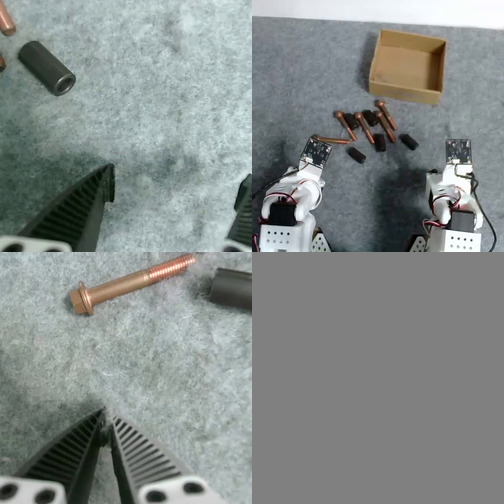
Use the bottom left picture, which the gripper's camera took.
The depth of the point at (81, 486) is 8.7 cm.
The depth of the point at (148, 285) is 13.3 cm.
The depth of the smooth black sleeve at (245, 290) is 11.4 cm.
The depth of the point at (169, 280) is 13.1 cm.
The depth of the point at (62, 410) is 13.7 cm.
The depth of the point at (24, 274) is 14.8 cm.
